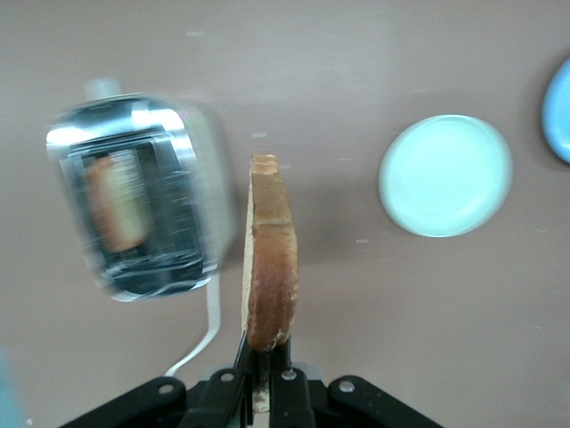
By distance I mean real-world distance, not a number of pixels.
Operator: Could you work out the distance between the spot at 468,382 and the spot at 128,374? No need to be exact.
Robot: ~68 cm
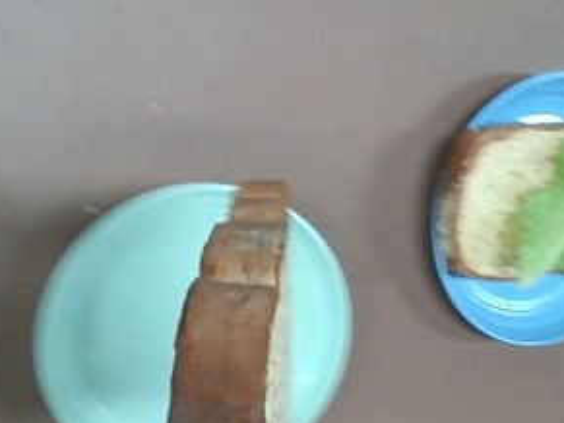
Operator: Could you work out the distance between the spot at 282,235 and the spot at 444,63? No need to be exact.
Robot: ~40 cm
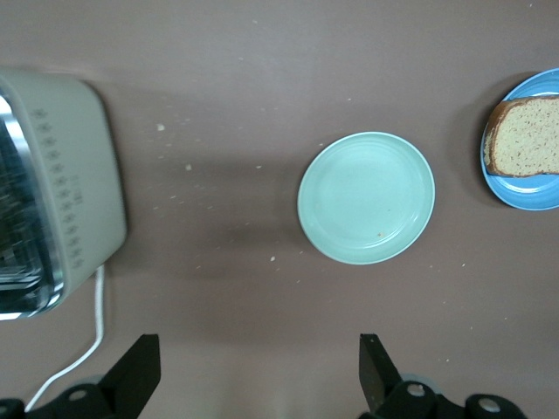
Operator: Could you work out the distance between the spot at 133,63 and the spot at 223,25? No need to be exact.
Robot: ~13 cm
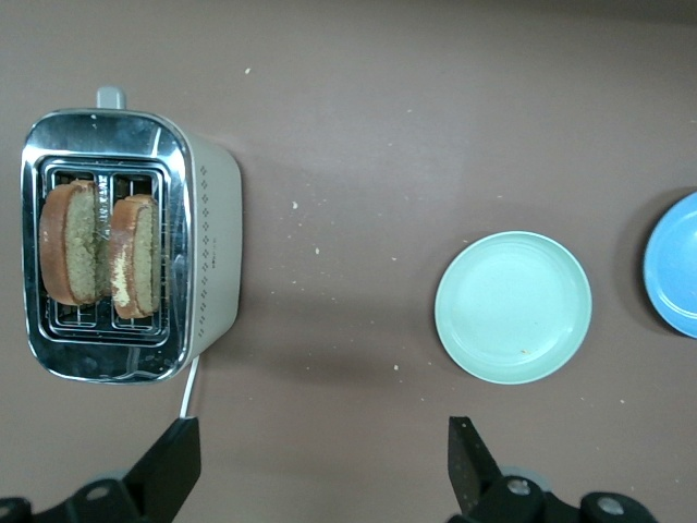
Operator: Could you work out the distance between the spot at 113,435 and the spot at 141,340? No need to be exact.
Robot: ~29 cm
